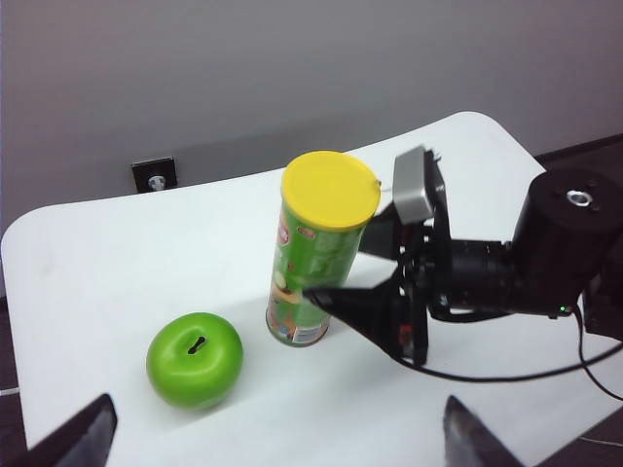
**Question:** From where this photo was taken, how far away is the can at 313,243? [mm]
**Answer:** Looks like 304 mm.

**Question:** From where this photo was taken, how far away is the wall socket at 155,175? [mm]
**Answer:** Looks like 1003 mm.

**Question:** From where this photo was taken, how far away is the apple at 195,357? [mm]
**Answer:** Looks like 367 mm.

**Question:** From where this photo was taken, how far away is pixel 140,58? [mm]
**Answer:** Looks like 780 mm.

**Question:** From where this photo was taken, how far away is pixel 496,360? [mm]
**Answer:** Looks like 479 mm.

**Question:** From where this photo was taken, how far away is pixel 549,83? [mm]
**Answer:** Looks like 1404 mm.

